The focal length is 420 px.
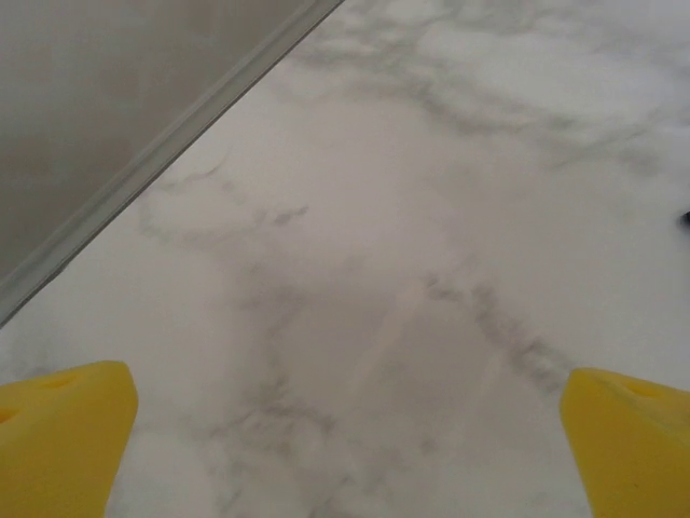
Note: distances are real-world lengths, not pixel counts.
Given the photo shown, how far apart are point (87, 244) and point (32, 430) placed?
0.154 m

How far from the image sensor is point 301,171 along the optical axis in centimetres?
20.3

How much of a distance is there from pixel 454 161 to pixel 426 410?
0.366 feet

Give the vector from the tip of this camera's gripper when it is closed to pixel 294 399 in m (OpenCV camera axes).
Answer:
(-0.019, 0.023, 0.062)

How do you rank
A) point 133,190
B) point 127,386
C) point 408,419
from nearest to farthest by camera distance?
point 127,386, point 408,419, point 133,190

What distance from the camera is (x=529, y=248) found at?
17.3cm

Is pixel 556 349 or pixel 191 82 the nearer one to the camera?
pixel 556 349

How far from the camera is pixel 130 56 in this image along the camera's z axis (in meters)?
0.218

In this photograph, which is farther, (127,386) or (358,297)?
(358,297)

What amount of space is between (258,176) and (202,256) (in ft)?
0.155

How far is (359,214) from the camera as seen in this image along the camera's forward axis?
190 millimetres

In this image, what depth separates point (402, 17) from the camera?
0.240m

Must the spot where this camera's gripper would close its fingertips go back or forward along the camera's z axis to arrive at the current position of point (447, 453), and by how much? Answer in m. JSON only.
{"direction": "forward", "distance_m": 0.048}

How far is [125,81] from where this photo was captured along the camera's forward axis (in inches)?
8.62

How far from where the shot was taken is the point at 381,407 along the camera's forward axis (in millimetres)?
152

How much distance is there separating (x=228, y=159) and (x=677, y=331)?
0.669ft

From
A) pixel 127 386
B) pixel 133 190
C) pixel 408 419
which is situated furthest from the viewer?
pixel 133 190

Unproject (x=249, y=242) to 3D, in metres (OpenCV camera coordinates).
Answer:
(-0.042, -0.007, 0.190)

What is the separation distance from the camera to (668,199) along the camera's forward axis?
0.174 meters

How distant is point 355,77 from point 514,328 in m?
0.151

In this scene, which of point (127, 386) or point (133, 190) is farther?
point (133, 190)

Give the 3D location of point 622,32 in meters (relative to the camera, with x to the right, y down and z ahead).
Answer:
(0.146, -0.117, 0.216)

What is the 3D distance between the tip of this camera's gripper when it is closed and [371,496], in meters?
0.068

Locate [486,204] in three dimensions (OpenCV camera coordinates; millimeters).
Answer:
(63, -23, 184)

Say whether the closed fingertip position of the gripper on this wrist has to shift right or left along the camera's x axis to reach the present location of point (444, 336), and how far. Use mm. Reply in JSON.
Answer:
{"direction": "right", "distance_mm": 38}

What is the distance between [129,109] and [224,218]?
0.088 metres

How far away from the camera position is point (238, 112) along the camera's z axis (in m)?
0.223
